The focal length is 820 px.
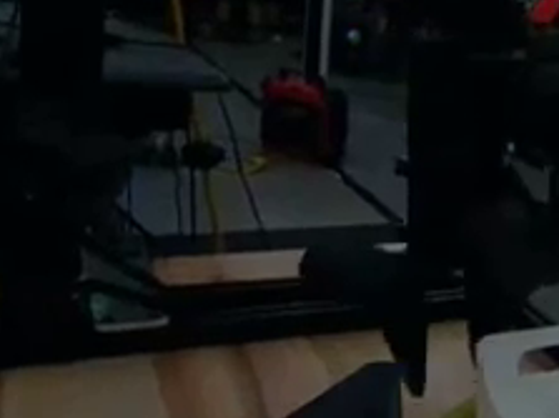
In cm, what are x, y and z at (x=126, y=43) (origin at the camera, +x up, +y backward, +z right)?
(19.6, -105.4, -17.4)

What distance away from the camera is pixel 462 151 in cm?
44.5

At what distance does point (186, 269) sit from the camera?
2.481ft

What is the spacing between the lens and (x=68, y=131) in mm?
564

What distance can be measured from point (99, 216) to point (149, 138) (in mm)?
344

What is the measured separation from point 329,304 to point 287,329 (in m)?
0.043

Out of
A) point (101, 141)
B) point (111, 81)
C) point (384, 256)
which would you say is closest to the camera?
point (384, 256)

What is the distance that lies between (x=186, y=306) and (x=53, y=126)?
17.1 cm

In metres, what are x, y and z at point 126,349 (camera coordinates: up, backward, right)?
(-0.101, -0.614, -0.105)

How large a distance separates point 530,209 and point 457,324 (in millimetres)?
254

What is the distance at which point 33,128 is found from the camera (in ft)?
1.826

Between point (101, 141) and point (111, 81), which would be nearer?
point (101, 141)

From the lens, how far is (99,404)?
0.552 m

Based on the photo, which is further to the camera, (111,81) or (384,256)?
(111,81)

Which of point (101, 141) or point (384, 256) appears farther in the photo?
point (101, 141)

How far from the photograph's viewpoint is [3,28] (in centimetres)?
97.1

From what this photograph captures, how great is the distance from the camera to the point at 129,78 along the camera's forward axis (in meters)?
0.906

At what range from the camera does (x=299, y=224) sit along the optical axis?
336.3cm

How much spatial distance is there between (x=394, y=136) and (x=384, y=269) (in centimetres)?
423.0

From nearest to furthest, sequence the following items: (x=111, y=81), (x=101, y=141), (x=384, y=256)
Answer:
(x=384, y=256), (x=101, y=141), (x=111, y=81)

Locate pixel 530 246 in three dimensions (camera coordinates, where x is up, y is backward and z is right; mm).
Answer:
(-20, -425, 135)

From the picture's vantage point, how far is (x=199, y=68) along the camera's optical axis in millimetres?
957

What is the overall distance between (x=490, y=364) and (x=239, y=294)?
27.2 cm
